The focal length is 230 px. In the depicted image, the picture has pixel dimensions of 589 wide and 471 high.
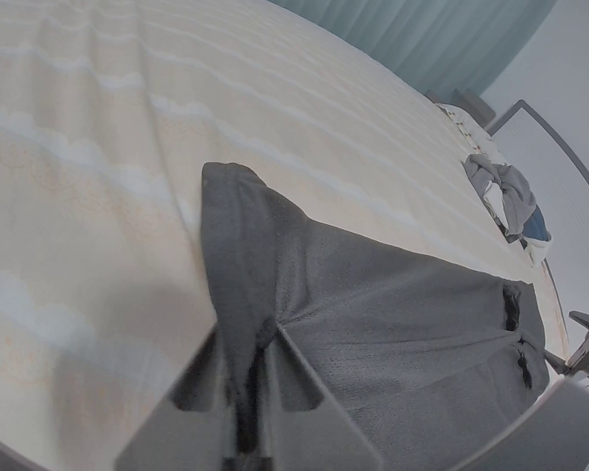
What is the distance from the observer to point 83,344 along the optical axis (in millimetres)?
56

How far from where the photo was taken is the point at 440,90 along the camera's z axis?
1363 mm

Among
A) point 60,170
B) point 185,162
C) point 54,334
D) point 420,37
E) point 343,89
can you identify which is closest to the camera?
point 54,334

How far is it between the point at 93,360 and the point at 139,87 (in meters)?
0.174

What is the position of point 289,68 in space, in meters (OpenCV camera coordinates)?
(0.003, -0.228, 0.270)

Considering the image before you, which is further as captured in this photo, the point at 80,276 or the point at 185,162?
the point at 185,162

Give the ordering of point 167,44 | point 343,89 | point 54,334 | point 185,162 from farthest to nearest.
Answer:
point 343,89 > point 167,44 > point 185,162 > point 54,334

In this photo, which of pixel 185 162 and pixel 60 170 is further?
pixel 185 162

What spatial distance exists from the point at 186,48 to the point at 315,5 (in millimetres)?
1242

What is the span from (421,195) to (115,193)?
11.96 inches

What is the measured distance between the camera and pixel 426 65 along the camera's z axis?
118.6cm

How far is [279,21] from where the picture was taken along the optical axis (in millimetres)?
466

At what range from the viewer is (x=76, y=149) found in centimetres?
8.1

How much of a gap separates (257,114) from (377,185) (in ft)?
0.427

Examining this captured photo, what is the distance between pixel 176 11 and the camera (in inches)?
8.84

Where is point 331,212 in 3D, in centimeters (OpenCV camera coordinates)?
(2.6, -1.6, 16.3)

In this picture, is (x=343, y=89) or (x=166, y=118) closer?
(x=166, y=118)

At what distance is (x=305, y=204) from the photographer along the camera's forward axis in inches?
6.02

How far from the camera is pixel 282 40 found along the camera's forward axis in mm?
345

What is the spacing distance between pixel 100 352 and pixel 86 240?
0.046 metres

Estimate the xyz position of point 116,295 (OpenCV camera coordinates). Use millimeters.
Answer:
(-66, 26, 71)

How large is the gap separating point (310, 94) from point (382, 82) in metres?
0.504

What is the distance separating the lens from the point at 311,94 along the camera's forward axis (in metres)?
0.254
